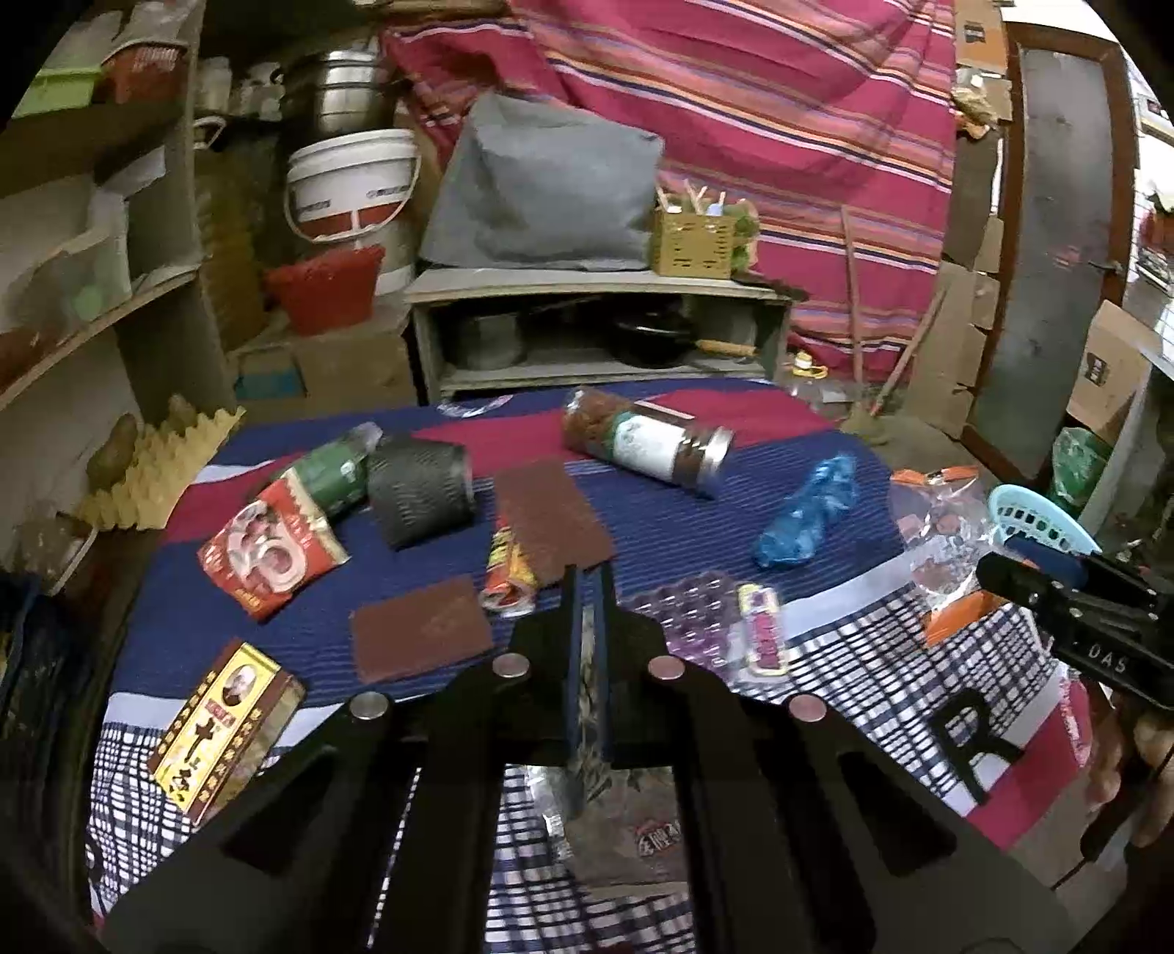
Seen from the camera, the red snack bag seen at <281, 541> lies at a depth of 27.1 cm.
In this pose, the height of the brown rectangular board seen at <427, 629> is 2.0 cm.
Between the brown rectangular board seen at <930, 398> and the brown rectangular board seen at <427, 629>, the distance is 200.2 cm.
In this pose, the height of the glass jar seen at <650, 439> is 5.1 cm.
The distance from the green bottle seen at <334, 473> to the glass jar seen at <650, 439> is 25.4 cm.
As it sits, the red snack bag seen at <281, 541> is 5.4 cm tall.
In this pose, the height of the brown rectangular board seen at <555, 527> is 4.7 cm.
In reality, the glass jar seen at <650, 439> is 5.7 cm wide.
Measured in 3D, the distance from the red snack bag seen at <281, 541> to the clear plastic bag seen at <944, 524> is 41.7 cm.
